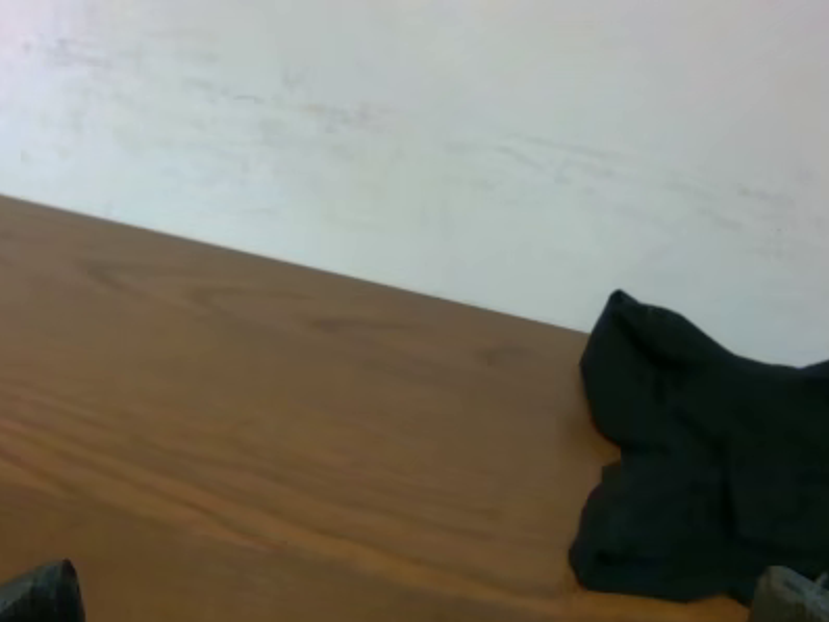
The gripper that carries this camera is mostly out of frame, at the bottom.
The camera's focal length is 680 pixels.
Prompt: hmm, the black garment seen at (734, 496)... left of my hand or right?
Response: My answer: right.

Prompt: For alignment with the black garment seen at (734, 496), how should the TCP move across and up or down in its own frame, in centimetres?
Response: The gripper should go 18.0 centimetres right and 15.3 centimetres down.

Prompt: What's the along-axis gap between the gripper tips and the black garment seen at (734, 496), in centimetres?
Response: Something like 24.9 centimetres.

